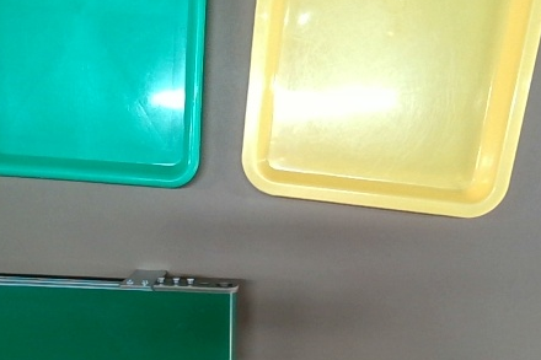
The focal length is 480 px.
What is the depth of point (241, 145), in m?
0.496
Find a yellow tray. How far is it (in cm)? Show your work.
Position in the image: (394, 59)
Endpoints: (252, 60), (527, 87)
Span in pixels = sqrt((527 - 252)^2 + (87 - 60)^2) = 276 px
True span ≈ 26.9 cm
Distance = focal length * true span / span in pixels = 480 * 26.9 / 276 = 46.8 cm
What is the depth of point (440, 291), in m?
0.518
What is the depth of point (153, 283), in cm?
47.2
